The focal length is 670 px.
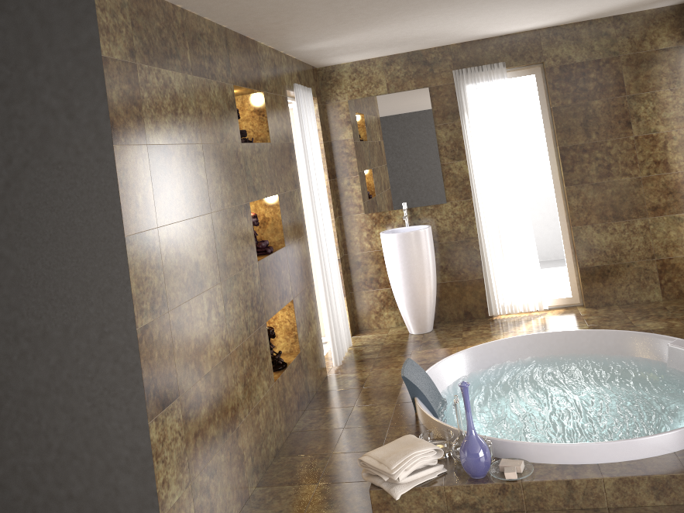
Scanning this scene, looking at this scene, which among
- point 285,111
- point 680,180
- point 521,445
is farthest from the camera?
point 680,180

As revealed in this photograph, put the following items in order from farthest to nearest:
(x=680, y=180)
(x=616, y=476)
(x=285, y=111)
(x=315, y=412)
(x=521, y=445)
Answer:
(x=680, y=180)
(x=285, y=111)
(x=315, y=412)
(x=521, y=445)
(x=616, y=476)

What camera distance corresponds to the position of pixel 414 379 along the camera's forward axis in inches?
161

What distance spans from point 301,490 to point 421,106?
141 inches

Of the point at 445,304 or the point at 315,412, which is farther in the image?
the point at 445,304

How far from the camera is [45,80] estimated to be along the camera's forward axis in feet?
8.53

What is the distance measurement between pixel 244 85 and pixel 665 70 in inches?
148

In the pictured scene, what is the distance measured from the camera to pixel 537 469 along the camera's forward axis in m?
3.20

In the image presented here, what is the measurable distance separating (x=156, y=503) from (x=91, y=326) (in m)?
0.71

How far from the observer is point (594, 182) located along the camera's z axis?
19.2 feet

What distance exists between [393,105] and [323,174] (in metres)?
1.00

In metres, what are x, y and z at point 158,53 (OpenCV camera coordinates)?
(-0.86, -0.93, 3.00)

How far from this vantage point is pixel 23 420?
2847mm

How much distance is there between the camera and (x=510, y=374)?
14.8 feet

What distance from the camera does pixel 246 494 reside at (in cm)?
363

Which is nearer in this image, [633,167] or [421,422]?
[421,422]

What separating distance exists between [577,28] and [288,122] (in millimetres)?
2761

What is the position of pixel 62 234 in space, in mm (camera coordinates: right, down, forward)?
(-1106, -90, 2688)

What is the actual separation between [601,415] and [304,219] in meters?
2.44

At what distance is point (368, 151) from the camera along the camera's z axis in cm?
620

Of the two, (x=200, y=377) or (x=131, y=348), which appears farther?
(x=200, y=377)

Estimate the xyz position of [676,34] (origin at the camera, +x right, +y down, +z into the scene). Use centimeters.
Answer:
(289, -189, 551)

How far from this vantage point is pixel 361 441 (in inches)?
162
